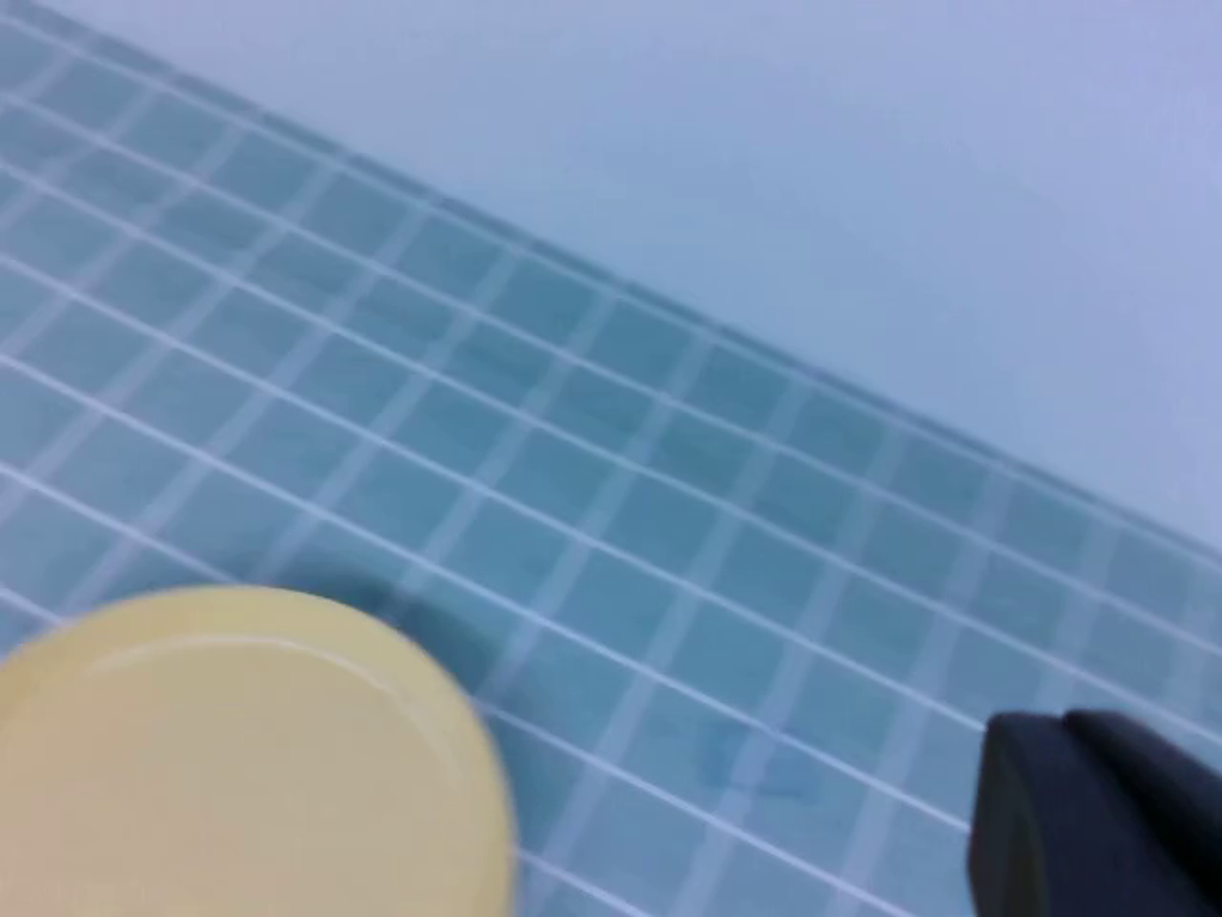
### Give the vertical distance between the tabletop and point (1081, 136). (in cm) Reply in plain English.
It's 15.6 centimetres up.

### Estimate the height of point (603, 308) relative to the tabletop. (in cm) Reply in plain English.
It's 0.0 centimetres up.

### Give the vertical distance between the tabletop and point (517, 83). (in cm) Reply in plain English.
Its height is 7.8 centimetres.

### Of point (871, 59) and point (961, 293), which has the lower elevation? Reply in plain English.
Point (961, 293) is lower.

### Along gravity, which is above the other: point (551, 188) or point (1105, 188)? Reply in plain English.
It's point (1105, 188).

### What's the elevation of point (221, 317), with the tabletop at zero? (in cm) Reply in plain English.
Its height is 0.0 centimetres.

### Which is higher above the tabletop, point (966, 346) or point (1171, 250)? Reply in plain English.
Point (1171, 250) is higher.

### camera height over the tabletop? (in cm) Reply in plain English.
It's 39.5 centimetres up.

